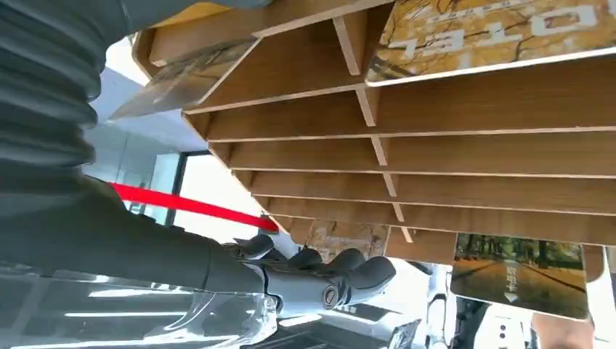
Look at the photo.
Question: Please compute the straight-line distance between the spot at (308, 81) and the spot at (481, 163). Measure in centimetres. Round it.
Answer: ~8 cm.

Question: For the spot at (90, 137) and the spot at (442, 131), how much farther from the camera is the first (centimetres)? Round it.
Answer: ~283 cm.

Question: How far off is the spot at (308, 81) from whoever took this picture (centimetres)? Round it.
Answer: ~13 cm.

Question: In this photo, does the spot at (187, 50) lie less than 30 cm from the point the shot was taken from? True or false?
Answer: True.

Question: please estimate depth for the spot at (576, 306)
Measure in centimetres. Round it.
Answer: ~14 cm.

